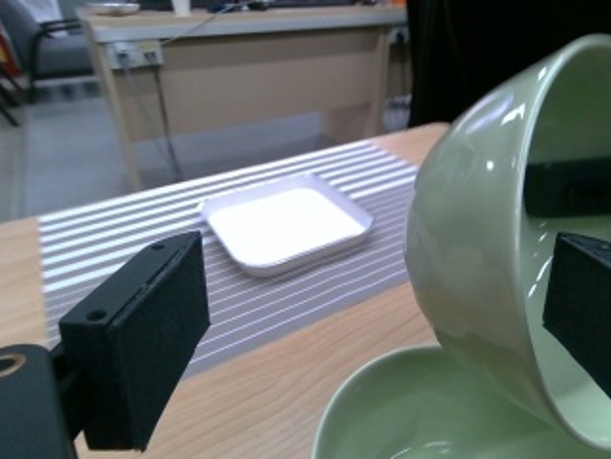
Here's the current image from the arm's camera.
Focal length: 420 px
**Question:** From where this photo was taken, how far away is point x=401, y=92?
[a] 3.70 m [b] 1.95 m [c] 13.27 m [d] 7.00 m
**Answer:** b

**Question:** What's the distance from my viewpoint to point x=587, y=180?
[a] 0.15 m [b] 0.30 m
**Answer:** a

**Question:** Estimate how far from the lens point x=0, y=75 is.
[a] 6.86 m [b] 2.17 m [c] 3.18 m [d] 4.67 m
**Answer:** c

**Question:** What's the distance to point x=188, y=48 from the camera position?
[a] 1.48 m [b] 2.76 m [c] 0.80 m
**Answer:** a

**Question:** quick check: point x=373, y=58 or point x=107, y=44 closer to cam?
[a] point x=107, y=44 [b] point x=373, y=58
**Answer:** a

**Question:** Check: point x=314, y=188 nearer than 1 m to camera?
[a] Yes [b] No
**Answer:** a

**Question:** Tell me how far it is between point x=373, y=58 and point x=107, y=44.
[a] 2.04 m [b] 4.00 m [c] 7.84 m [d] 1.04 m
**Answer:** d

